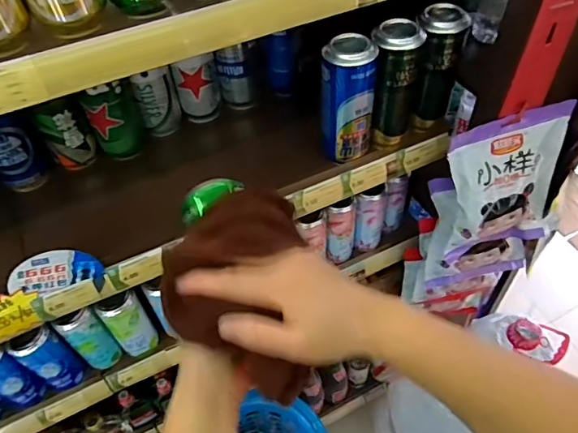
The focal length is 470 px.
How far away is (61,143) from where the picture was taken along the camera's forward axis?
2.093 feet

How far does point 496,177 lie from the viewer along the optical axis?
65.2 centimetres

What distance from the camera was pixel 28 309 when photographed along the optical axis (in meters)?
0.547

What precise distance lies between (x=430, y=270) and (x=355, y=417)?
88.7 cm

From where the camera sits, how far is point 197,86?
26.50 inches

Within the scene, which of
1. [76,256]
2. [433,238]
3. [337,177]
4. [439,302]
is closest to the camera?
[76,256]

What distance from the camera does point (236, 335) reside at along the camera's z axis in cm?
34.3

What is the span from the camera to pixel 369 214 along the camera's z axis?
793 millimetres

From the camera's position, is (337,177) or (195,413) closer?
(195,413)

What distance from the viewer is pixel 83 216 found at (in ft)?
2.300

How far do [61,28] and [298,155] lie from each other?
18.91 inches

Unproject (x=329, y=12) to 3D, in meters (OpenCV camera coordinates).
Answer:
(0.044, -0.221, 0.511)

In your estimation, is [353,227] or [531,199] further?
[353,227]

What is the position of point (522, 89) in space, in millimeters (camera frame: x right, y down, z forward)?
(284, -155, 576)

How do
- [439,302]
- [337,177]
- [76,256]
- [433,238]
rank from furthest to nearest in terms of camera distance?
1. [439,302]
2. [433,238]
3. [337,177]
4. [76,256]

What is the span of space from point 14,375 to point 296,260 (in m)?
0.524

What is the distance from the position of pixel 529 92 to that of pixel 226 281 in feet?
1.508

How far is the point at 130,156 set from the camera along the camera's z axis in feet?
2.290

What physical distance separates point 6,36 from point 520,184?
0.635 m

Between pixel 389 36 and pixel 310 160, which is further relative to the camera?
pixel 310 160

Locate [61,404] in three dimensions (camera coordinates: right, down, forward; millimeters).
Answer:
(-349, 288, 724)

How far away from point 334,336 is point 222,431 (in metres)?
0.115

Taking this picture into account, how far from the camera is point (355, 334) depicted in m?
0.351
